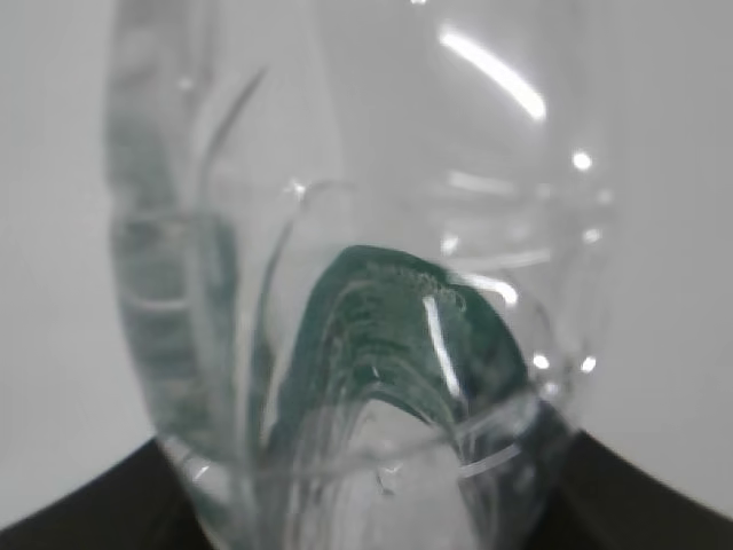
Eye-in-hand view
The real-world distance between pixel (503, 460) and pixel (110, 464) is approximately 0.294 m.
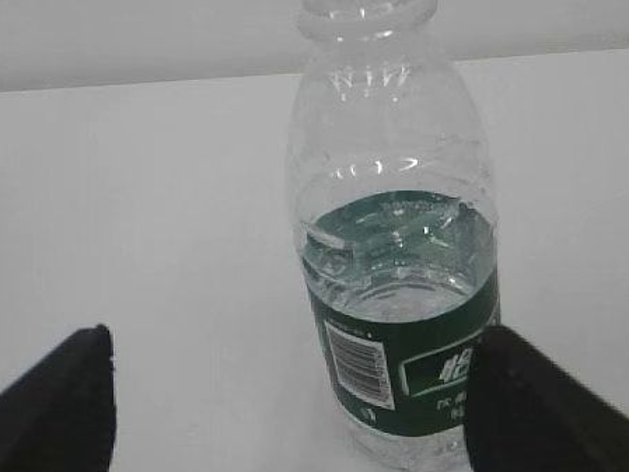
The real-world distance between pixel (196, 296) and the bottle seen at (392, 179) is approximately 0.174 m.
